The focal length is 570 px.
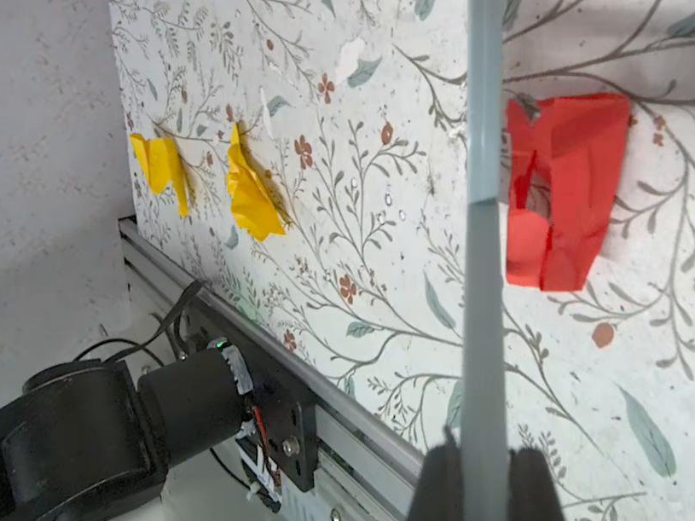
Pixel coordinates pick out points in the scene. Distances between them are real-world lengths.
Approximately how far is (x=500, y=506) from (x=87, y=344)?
0.733 m

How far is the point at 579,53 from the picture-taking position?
0.559ft

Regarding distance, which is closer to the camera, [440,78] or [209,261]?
[440,78]

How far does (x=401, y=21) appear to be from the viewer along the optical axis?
242mm

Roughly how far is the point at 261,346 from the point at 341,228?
0.158 meters

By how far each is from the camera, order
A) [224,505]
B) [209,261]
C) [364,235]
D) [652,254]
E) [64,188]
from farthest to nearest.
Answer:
1. [64,188]
2. [224,505]
3. [209,261]
4. [364,235]
5. [652,254]

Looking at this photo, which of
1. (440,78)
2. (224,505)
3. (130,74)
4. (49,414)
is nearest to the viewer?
(440,78)

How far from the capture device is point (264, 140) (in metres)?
0.379

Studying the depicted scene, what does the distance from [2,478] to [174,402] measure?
0.291 feet

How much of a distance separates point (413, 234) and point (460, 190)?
0.137ft

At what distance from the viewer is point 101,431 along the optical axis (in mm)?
398

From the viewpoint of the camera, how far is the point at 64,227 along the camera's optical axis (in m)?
0.700

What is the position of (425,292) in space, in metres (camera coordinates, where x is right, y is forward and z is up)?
(0.038, 0.276, -0.013)

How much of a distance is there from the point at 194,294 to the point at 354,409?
20.1 cm

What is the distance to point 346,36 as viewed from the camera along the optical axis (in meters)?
0.280

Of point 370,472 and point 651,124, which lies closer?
point 651,124

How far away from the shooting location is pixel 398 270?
290 millimetres

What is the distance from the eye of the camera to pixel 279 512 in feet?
1.650

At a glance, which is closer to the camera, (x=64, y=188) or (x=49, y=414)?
(x=49, y=414)

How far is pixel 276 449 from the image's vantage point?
0.446 m

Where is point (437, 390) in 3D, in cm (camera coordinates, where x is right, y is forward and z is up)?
(4.5, 28.8, -5.8)

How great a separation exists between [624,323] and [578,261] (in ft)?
0.092

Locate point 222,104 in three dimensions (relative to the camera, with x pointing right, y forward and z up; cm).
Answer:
(-8.4, 42.3, 10.5)
